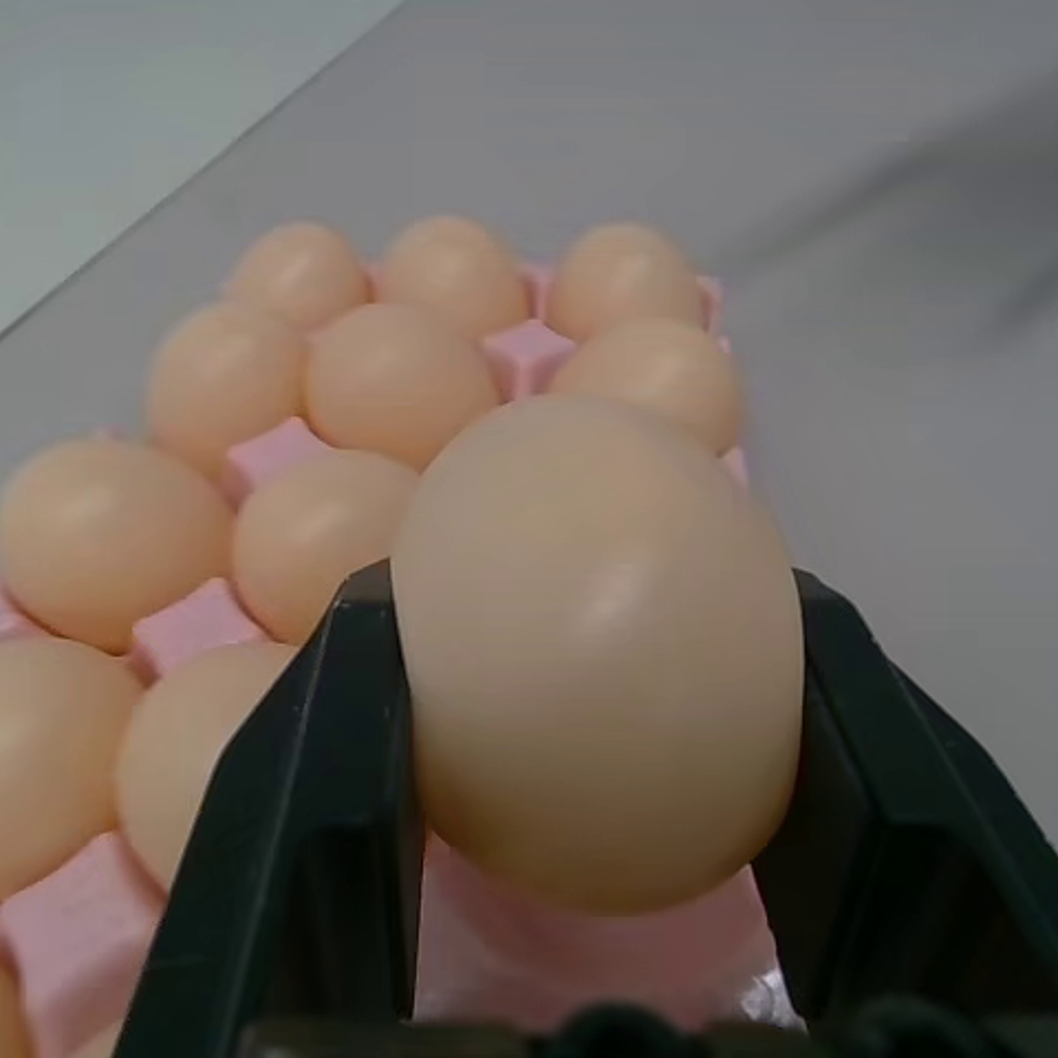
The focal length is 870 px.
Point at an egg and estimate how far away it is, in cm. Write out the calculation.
Location: (596, 589)
Endpoints: (408, 677), (800, 628)
Size in pixels = √((800 - 408)² + (677 - 628)²) = 395 px
Actual size ≈ 3.3 cm
Distance = focal length × actual size / size in pixels = 870 × 3.3 / 395 = 7.3 cm
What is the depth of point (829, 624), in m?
0.08
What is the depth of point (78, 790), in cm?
11.6
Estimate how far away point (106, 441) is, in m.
0.16
